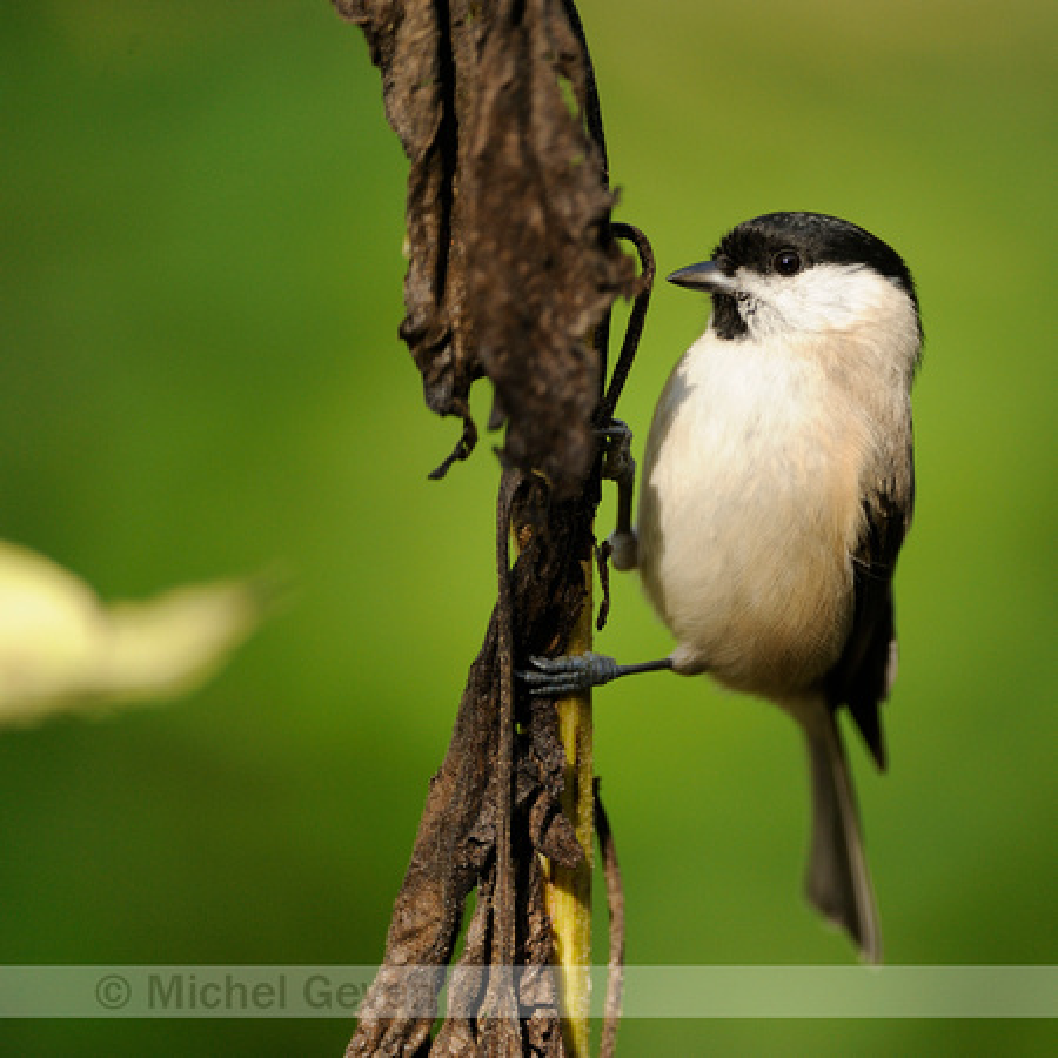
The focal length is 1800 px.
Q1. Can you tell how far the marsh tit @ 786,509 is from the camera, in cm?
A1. about 25.7cm

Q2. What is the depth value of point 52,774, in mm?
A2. about 228mm

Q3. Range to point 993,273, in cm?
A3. about 30.7cm

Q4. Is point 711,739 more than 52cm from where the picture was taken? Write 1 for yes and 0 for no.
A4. 0

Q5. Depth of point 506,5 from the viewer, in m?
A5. about 0.175m

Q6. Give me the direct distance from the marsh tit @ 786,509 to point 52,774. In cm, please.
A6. about 10.7cm

